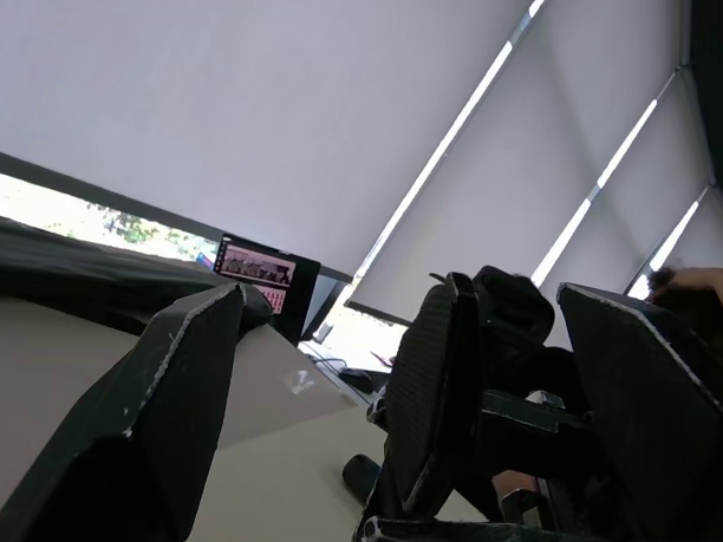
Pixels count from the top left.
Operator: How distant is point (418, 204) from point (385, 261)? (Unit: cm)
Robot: ~21.0 cm
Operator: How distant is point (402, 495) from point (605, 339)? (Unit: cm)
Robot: ~4.9 cm
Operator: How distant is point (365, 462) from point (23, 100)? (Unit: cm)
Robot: ~66.5 cm
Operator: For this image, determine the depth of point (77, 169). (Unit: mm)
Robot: Roughly 732 mm from the viewpoint.
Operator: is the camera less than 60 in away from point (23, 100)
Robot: Yes
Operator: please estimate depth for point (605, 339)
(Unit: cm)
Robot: 8.3 cm.
